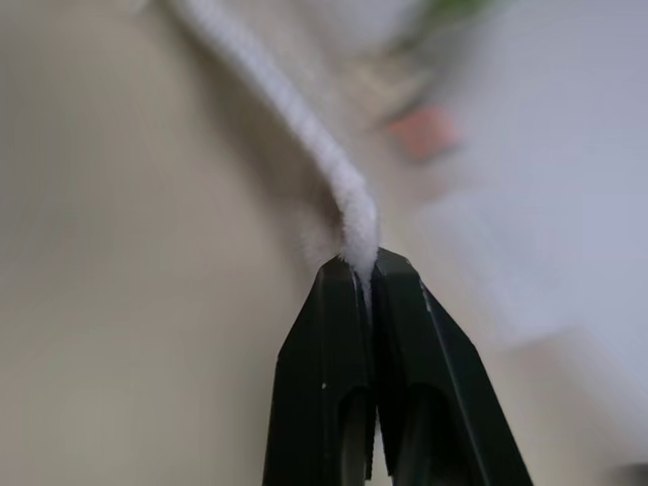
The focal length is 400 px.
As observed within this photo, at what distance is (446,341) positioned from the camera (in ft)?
0.214

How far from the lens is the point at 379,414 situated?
69mm

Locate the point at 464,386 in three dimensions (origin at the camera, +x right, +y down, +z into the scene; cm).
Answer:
(2.2, 2.2, 6.0)

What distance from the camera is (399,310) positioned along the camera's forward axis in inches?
2.67

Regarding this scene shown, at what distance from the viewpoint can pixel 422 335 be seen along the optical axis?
0.064 m

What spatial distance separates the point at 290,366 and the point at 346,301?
0.050 ft

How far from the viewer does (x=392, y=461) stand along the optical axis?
0.067m

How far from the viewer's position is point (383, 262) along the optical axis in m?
0.080

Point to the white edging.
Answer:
[303, 131]

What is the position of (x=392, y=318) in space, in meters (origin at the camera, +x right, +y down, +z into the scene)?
(0.012, 0.013, 0.067)

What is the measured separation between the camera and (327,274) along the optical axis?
0.077 meters

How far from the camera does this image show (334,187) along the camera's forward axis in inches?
3.65
